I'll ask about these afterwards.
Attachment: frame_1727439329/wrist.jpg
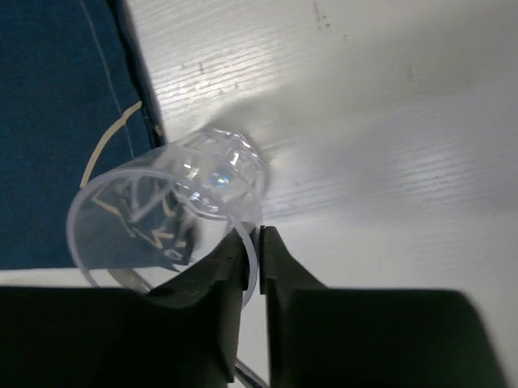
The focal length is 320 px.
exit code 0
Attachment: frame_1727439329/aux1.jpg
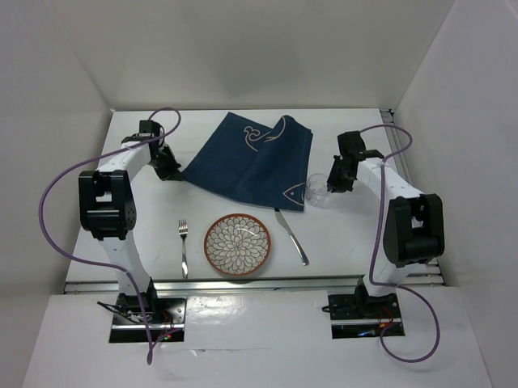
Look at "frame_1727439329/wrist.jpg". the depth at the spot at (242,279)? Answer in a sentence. Seen from the camera, the spot at (242,279) lies at a depth of 11.4 cm.
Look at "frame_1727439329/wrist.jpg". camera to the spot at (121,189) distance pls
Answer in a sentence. The z-distance from the camera to the spot at (121,189) is 16.6 cm.
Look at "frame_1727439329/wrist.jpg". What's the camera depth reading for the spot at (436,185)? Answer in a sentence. As far as I can tell, the spot at (436,185) is 18.7 cm from the camera.
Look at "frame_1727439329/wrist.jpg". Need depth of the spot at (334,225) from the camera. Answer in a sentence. From the lens, the spot at (334,225) is about 21.4 cm away.
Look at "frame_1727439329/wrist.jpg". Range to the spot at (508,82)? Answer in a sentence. The camera sees the spot at (508,82) at a depth of 15.5 cm.
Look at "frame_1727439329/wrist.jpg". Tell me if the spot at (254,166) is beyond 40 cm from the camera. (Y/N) N
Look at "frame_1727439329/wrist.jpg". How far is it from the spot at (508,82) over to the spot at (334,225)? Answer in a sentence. The spot at (508,82) and the spot at (334,225) sit about 12.1 cm from each other.
